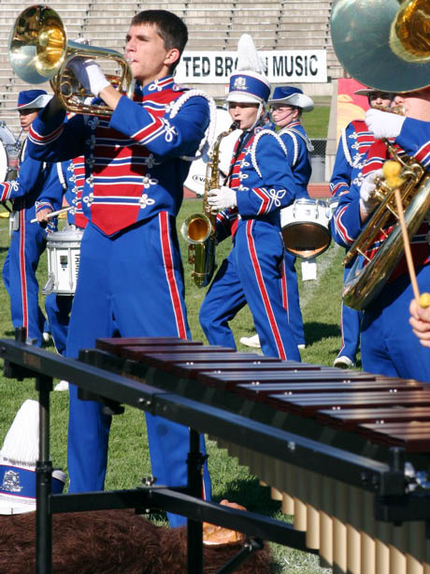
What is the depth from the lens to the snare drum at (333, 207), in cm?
1336.9
